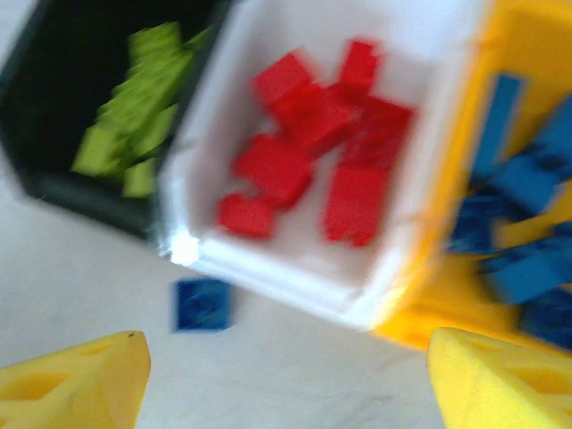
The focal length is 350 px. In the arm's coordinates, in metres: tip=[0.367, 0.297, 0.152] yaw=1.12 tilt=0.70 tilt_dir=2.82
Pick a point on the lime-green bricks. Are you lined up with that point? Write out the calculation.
Lime-green bricks: pixel (134, 116)
Where the gripper would land if lowered straight down: (309, 319)
Offset right in the image ≈ -0.107 m
Offset up in the image ≈ 0.126 m
Image right, in the arm's axes = (cos(yaw), sin(yaw)) = (cos(1.12), sin(1.12)) = (0.436, 0.900)
Image up, in the arm's axes = (-sin(yaw), cos(yaw)) = (-0.900, 0.436)
Move = offset right * image right + offset up * image up = -0.107 * (0.436, 0.900) + 0.126 * (-0.900, 0.436) = (-0.160, -0.041) m
Target = tip + move = (0.367, 0.297) + (-0.160, -0.041) = (0.207, 0.256) m
Distance to move = sqrt((-0.160)^2 + (-0.041)^2) = 0.165 m
Lined up (within 0.02 m)? 0.165 >= 0.02, so no
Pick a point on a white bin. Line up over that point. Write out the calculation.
White bin: pixel (295, 279)
Where the gripper would land if lowered straight down: (309, 319)
Offset right in the image ≈ -0.006 m
Offset up in the image ≈ 0.023 m
Image right, in the arm's axes = (cos(yaw), sin(yaw)) = (cos(1.12), sin(1.12)) = (0.436, 0.900)
Image up, in the arm's axes = (-sin(yaw), cos(yaw)) = (-0.900, 0.436)
Move = offset right * image right + offset up * image up = -0.006 * (0.436, 0.900) + 0.023 * (-0.900, 0.436) = (-0.023, 0.005) m
Target = tip + move = (0.367, 0.297) + (-0.023, 0.005) = (0.344, 0.302) m
Distance to move = sqrt((-0.023)^2 + 0.005^2) = 0.024 m
Lined up already (within 0.02 m)? 0.024 >= 0.02, so no
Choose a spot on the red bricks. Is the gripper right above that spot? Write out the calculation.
Red bricks: pixel (282, 168)
Where the gripper would land if lowered straight down: (309, 319)
Offset right in the image ≈ -0.013 m
Offset up in the image ≈ 0.088 m
Image right, in the arm's axes = (cos(yaw), sin(yaw)) = (cos(1.12), sin(1.12)) = (0.436, 0.900)
Image up, in the arm's axes = (-sin(yaw), cos(yaw)) = (-0.900, 0.436)
Move = offset right * image right + offset up * image up = -0.013 * (0.436, 0.900) + 0.088 * (-0.900, 0.436) = (-0.085, 0.027) m
Target = tip + move = (0.367, 0.297) + (-0.085, 0.027) = (0.282, 0.324) m
Distance to move = sqrt((-0.085)^2 + 0.027^2) = 0.089 m
Lined up (within 0.02 m)? 0.089 >= 0.02, so no
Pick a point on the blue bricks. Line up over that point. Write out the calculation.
Blue bricks: pixel (527, 259)
Where the gripper would land if lowered straight down: (309, 319)
Offset right in the image ≈ 0.115 m
Offset up in the image ≈ 0.030 m
Image right, in the arm's axes = (cos(yaw), sin(yaw)) = (cos(1.12), sin(1.12)) = (0.436, 0.900)
Image up, in the arm's axes = (-sin(yaw), cos(yaw)) = (-0.900, 0.436)
Move = offset right * image right + offset up * image up = 0.115 * (0.436, 0.900) + 0.030 * (-0.900, 0.436) = (0.023, 0.117) m
Target = tip + move = (0.367, 0.297) + (0.023, 0.117) = (0.390, 0.414) m
Distance to move = sqrt(0.023^2 + 0.117^2) = 0.119 m
Lined up already (within 0.02 m)? 0.119 >= 0.02, so no
